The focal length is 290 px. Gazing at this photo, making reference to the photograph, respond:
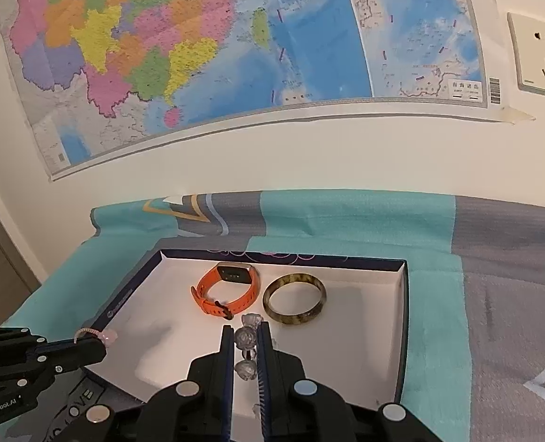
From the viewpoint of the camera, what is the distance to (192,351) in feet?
0.79

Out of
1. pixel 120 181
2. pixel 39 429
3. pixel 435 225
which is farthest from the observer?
pixel 120 181

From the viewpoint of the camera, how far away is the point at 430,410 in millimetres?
149

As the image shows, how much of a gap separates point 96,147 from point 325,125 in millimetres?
441

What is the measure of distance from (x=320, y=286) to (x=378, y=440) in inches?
8.70

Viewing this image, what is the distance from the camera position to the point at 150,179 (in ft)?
1.57

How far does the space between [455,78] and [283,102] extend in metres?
0.20

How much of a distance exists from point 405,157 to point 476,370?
0.24m

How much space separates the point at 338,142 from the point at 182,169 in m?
0.25

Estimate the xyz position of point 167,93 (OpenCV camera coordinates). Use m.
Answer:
(-0.147, -0.192, 0.372)

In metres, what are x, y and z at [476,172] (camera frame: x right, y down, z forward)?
(0.240, -0.066, 0.275)

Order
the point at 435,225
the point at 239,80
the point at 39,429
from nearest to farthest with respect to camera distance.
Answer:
the point at 39,429
the point at 435,225
the point at 239,80

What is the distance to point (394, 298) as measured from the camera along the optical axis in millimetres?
247

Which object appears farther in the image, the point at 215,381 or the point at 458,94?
the point at 458,94

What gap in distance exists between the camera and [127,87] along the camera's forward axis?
1.269ft

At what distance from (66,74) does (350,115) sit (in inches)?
20.57

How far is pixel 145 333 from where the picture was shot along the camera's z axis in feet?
0.89

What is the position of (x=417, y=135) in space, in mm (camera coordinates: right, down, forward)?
(165, -101, 288)

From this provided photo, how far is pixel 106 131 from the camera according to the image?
1.490ft

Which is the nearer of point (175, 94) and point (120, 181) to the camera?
point (175, 94)

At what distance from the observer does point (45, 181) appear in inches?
25.39

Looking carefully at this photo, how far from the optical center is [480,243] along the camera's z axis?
28.6 cm

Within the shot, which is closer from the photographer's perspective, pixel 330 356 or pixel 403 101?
pixel 330 356
